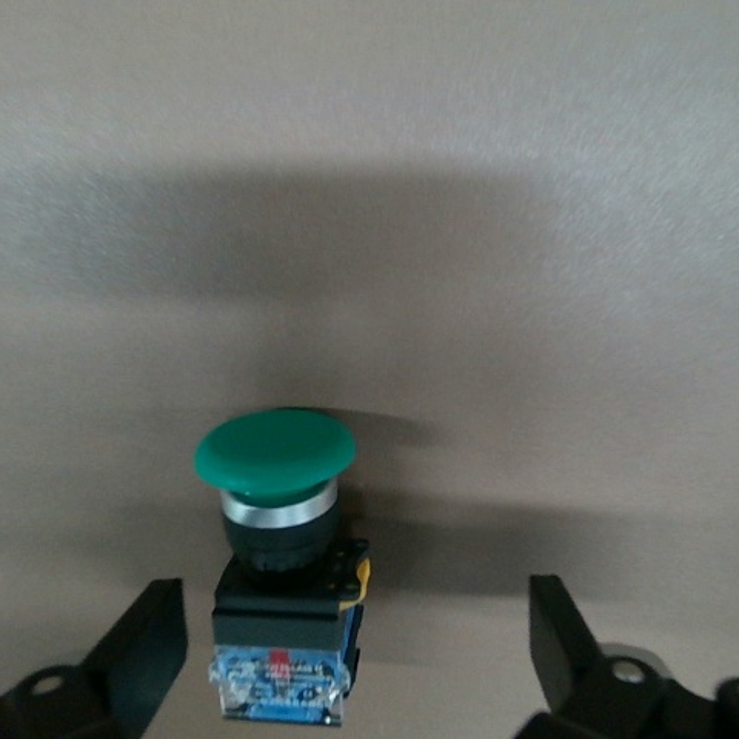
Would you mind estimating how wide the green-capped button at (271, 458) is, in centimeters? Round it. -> 4 centimeters.
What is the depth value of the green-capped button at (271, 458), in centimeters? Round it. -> 14 centimeters.
